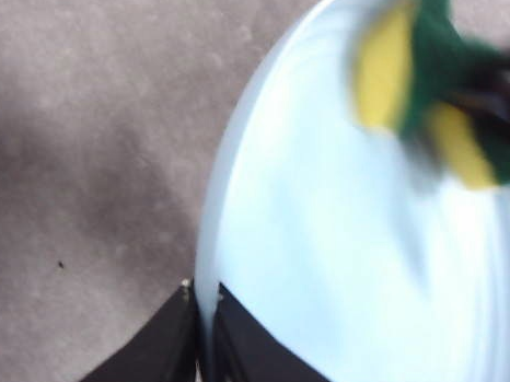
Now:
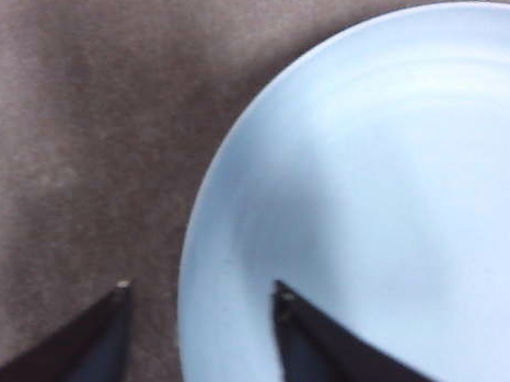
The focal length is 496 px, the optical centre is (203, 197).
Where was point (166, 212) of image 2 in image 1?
out of view
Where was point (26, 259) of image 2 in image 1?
out of view
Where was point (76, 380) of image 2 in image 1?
on the gripper
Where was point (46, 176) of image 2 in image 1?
out of view
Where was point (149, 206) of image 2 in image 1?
out of view
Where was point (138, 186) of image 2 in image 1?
out of view
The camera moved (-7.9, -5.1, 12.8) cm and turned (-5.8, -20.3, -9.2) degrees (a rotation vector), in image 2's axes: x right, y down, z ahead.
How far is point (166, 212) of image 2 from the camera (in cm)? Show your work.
In image 1: out of view, so can't triangulate
Estimated depth ≈ 18.7 cm
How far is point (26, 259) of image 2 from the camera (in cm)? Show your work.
In image 1: out of view, so can't triangulate
Estimated depth ≈ 18.3 cm
